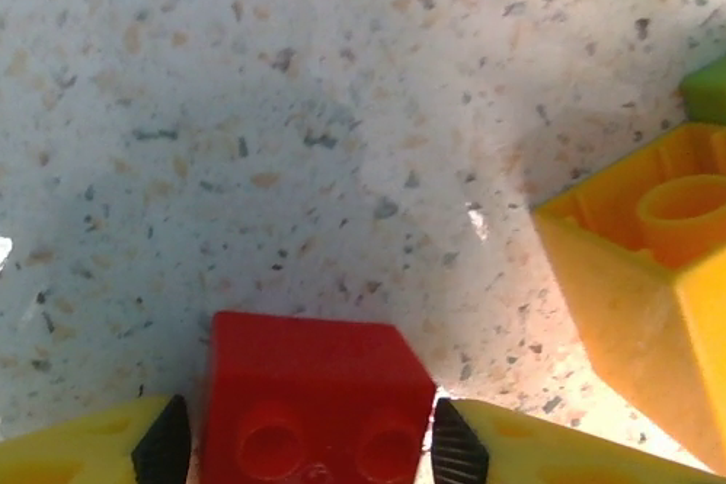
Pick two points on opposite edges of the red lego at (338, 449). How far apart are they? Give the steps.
Real span ≈ 3.2 cm
Edge pixels: (202, 439), (419, 456)
Apparent span = √((419 - 202)² + (456 - 439)²) = 218 px
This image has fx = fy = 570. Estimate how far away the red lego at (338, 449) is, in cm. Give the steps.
Depth = focal length × real span / apparent span = 570 × 3.2 / 218 = 8.4 cm
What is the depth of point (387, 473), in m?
0.084
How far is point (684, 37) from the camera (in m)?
0.091
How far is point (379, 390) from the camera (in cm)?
8.0
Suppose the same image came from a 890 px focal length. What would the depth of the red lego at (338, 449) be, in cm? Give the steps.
Depth = focal length × real span / apparent span = 890 × 3.2 / 218 = 13.1 cm
